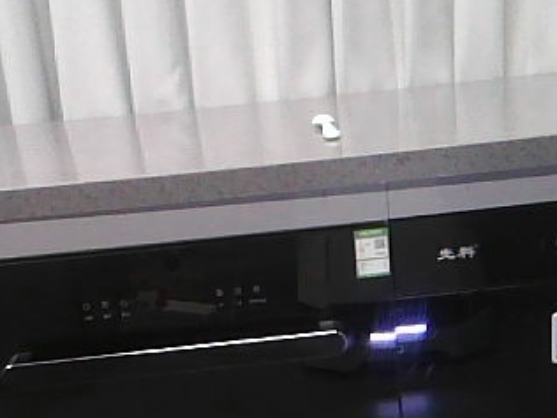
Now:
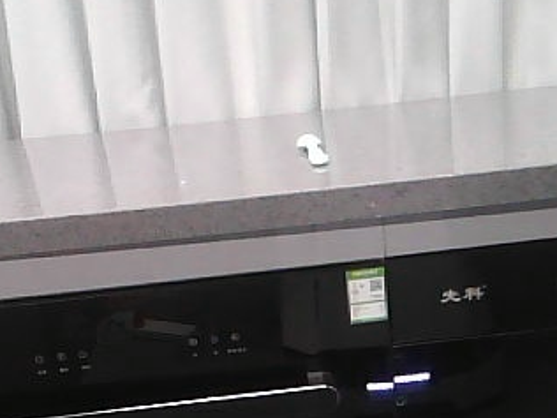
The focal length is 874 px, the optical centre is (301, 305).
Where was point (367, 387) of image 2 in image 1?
[371, 337]
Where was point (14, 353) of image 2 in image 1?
[65, 301]
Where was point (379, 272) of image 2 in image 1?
[383, 232]
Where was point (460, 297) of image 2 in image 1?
[455, 255]
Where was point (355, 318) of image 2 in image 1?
[361, 273]
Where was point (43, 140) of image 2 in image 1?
[81, 121]
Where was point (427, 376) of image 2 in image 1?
[424, 327]
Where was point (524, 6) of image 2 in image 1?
[523, 0]
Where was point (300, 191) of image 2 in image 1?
[314, 159]
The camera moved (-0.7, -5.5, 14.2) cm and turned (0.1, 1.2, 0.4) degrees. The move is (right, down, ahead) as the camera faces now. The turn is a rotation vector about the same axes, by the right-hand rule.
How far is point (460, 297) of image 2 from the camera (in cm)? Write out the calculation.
In image 1: (455, 255)
Lens distortion: small
Without the rotation = (455, 255) rotated by (-0.1, -1.2, -0.4) degrees = (436, 256)
Shift in y = 256 - 297 = -41 px
Pixels from centre = 256 - 305 = -49 px
Depth = (focal length · move down - pixels from centre · move ahead) / shift = (874 · (-5.5) - (-49) · 14.2) / (-41) = (-4807 - (-695.8)) / (-41) = -4111.2 / (-41) = 100.3 cm
